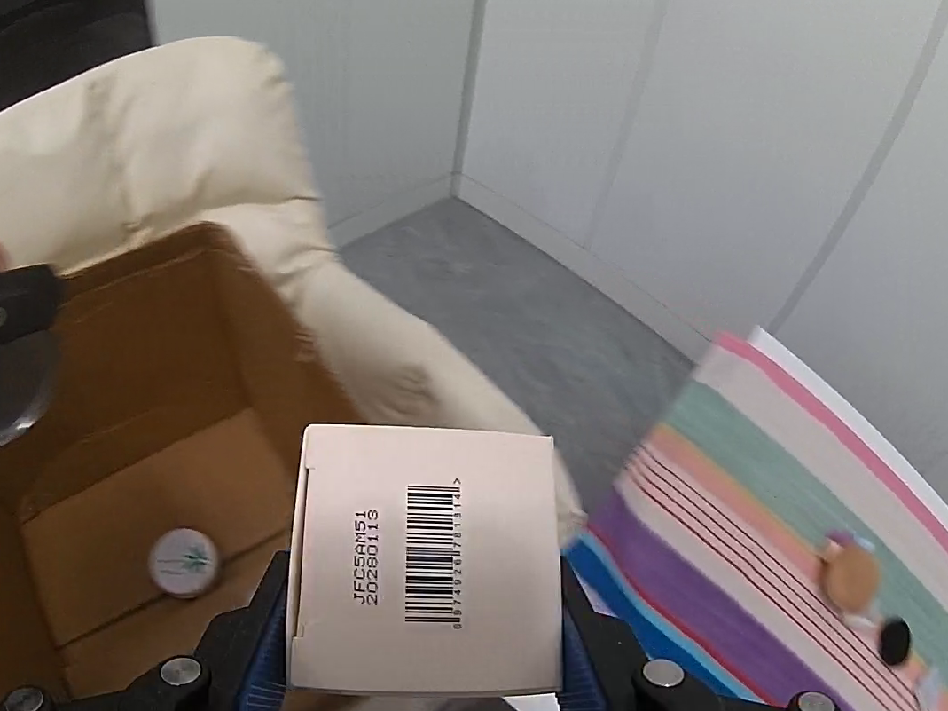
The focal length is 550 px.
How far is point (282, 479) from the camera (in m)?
0.46
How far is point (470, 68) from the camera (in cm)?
110.6
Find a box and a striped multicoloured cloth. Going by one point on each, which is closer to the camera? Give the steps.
Box: at (424, 557), depth: about 9.0 cm
Striped multicoloured cloth: at (705, 541), depth: about 41.6 cm
Comparison: 9.0 < 41.6
Closer: box
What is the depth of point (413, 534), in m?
0.09
